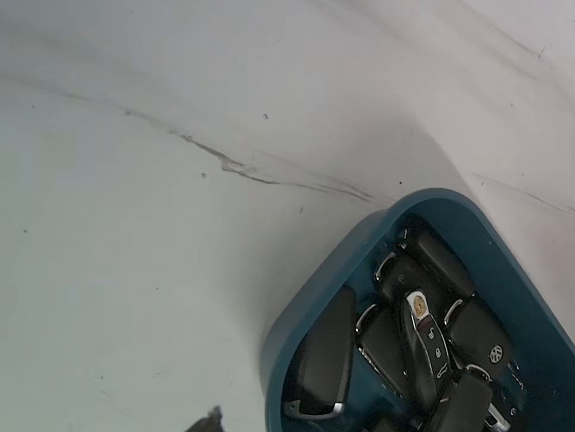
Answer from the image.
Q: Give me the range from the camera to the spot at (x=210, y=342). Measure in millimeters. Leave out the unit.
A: 244
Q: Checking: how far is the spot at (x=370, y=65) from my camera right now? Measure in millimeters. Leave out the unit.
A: 273
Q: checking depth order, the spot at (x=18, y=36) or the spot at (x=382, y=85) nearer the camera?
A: spot at (x=18, y=36)
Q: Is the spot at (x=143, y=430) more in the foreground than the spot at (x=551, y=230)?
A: yes
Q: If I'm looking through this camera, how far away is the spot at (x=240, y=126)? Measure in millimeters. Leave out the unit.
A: 247
